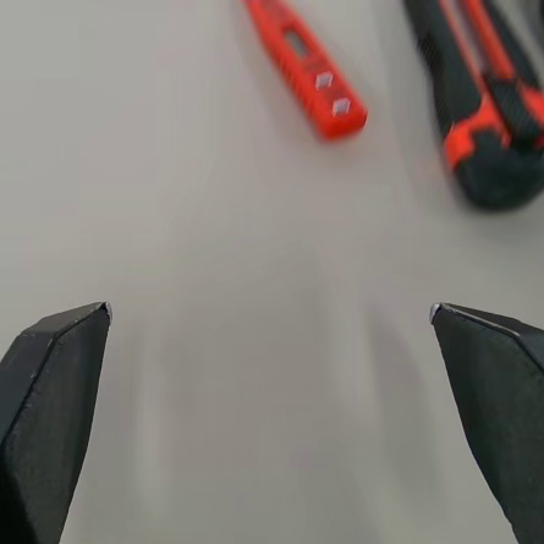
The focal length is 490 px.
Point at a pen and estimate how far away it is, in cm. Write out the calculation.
Location: (308, 66)
Opposite edges: (282, 78), (325, 50)
Size in the image = √((325 - 282)² + (78 - 50)²) = 51 px
True size ≈ 1.8 cm
Depth = focal length × true size / size in the image = 490 × 1.8 / 51 = 17.3 cm
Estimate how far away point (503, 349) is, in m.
0.077
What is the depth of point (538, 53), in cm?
19.2
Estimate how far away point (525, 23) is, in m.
0.196
